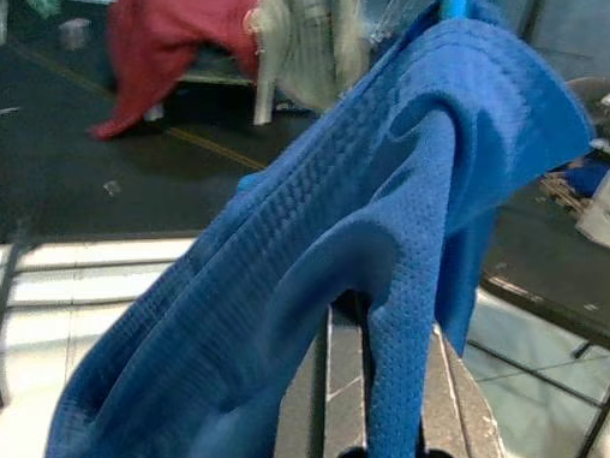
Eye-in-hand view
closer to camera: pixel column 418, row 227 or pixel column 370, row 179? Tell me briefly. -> Pixel column 418, row 227 is the nearer one.
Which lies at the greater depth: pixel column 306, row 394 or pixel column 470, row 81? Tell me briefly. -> My answer is pixel column 470, row 81.
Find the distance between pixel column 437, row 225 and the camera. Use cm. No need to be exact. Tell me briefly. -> 8 cm, roughly.
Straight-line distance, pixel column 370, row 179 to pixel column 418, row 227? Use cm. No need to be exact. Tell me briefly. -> I'd say 4 cm.
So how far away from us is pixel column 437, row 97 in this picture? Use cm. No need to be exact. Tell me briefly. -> 9 cm, roughly.
